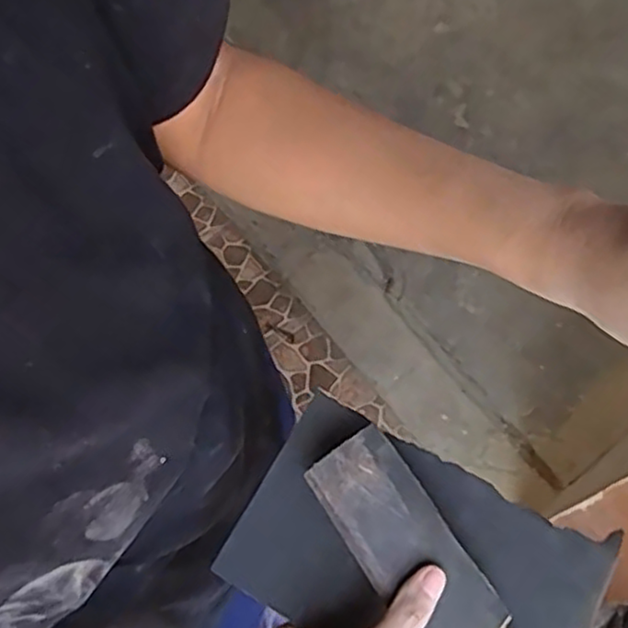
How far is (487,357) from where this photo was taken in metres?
1.388

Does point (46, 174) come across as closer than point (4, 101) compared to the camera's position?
No

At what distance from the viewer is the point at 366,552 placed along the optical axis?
0.432 m

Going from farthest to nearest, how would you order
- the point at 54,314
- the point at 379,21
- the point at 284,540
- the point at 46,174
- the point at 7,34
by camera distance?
the point at 379,21 > the point at 284,540 > the point at 54,314 > the point at 46,174 > the point at 7,34

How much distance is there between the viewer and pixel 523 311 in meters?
1.417

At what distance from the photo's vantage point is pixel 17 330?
11.53 inches

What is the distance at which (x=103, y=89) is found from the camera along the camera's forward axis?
29.6 centimetres

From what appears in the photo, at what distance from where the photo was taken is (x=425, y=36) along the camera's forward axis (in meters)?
1.737

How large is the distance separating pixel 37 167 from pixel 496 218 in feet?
0.660

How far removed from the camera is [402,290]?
1458mm

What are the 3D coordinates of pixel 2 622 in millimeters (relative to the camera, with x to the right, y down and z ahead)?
(-152, 150, 354)

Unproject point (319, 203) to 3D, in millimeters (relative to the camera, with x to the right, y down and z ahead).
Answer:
(3, -62, 384)

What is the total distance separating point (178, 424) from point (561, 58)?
1.620m

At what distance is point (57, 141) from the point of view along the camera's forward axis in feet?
0.916

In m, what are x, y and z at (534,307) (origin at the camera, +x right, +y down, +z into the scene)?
(0.459, -0.014, 1.416)

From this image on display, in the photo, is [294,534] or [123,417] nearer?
[123,417]

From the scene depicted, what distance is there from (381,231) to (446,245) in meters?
0.044

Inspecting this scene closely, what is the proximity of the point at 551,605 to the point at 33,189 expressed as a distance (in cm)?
37.9

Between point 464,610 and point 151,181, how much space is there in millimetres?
305

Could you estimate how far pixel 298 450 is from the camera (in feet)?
1.600

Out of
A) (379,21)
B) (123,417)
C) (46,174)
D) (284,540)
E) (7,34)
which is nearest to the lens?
(7,34)

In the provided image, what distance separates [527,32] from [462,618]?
1.627 metres
